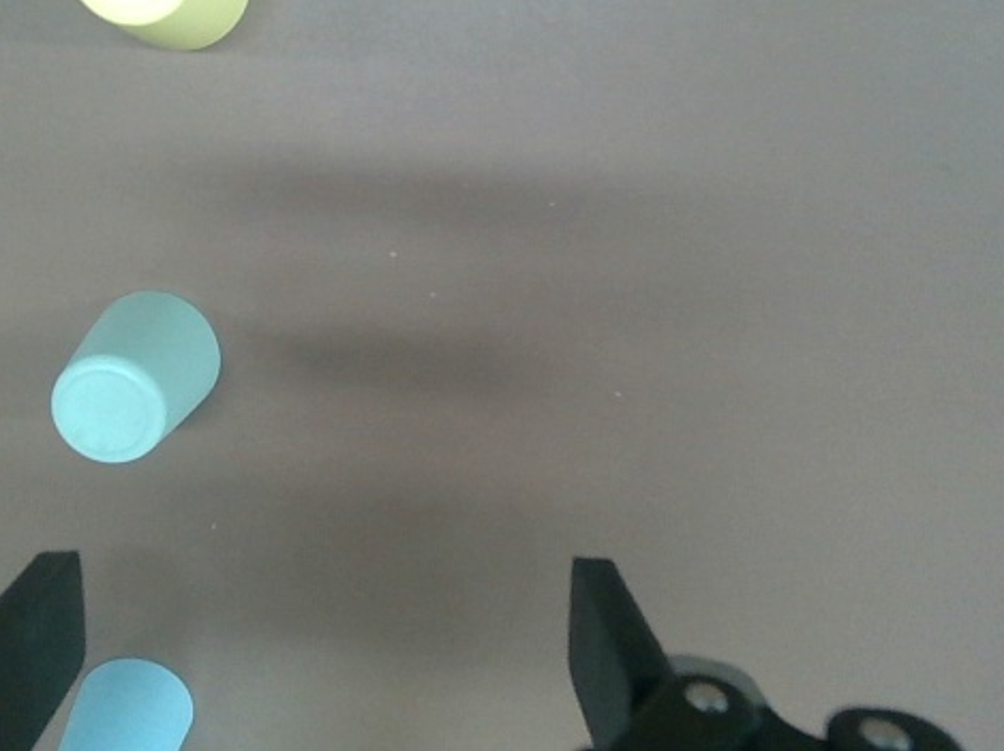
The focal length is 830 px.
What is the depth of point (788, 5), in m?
0.426
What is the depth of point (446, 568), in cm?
51.2
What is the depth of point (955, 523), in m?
0.499
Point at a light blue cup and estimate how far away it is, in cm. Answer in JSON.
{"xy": [144, 366], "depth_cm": 39.5}
